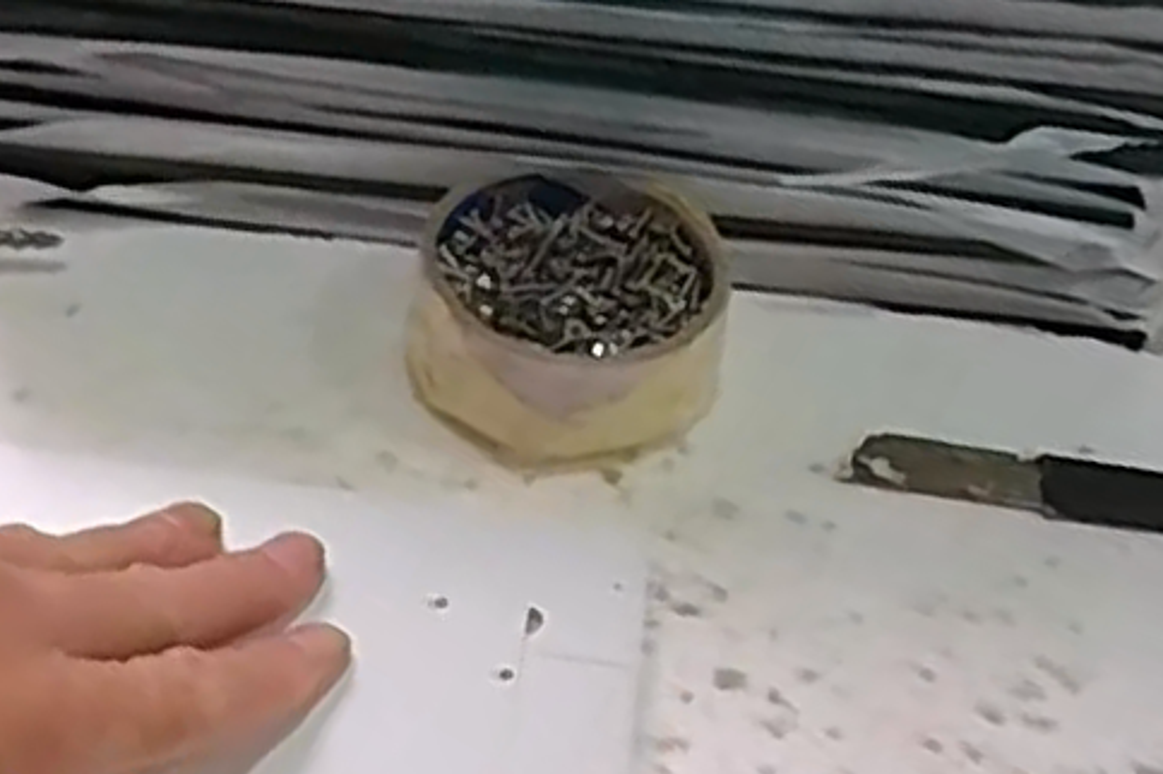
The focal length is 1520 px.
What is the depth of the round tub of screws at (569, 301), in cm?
41.6
